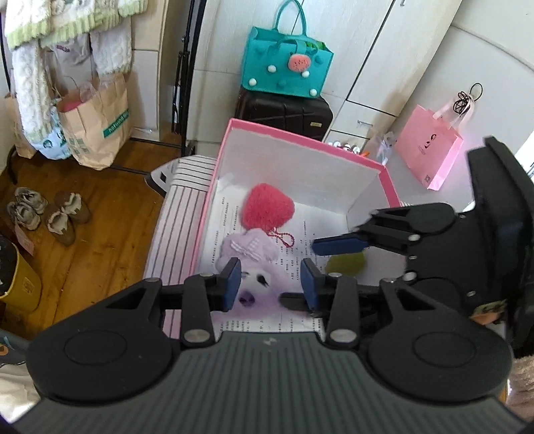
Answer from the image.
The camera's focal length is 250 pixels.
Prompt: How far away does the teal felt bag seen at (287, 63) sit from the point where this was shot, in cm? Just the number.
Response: 73.3

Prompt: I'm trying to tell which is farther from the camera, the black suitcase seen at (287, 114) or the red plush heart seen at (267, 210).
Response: black suitcase

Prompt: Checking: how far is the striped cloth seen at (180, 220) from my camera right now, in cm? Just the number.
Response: 29.0

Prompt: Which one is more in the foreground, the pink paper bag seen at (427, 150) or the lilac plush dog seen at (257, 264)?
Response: lilac plush dog

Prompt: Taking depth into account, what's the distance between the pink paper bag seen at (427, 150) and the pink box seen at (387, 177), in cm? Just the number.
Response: 80.9

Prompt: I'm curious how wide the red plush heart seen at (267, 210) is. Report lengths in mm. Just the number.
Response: 59

